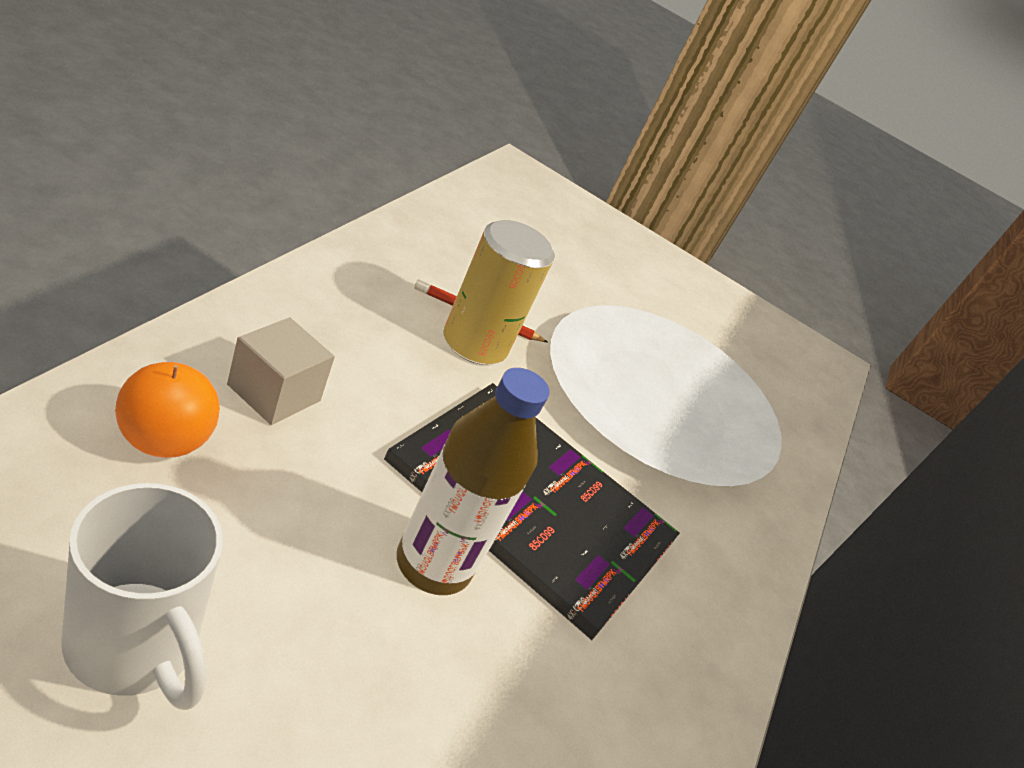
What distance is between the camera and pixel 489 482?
52.4 cm

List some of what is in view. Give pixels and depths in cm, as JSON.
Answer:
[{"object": "mug", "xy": [140, 559], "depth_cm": 50.3}, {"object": "book", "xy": [559, 523], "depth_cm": 67.3}]

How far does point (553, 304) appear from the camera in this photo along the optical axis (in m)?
0.93

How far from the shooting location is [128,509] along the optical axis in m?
0.47

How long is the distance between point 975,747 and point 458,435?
0.44 metres

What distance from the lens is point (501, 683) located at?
22.22 inches

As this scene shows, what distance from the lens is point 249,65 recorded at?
244.5 centimetres

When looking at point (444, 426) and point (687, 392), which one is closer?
point (444, 426)

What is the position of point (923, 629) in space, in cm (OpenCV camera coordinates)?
(39.0, 23.3, 82.0)

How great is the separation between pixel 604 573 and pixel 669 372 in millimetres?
311

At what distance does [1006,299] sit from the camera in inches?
85.80

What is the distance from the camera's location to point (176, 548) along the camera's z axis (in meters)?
0.50

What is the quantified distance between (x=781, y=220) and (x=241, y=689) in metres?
2.91

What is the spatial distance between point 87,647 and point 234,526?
5.54 inches

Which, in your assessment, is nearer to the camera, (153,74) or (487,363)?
(487,363)

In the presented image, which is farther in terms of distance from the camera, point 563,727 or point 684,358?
point 684,358

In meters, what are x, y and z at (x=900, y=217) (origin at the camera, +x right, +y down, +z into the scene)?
(1.614, -0.692, 3.596)

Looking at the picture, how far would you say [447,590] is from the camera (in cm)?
59.5
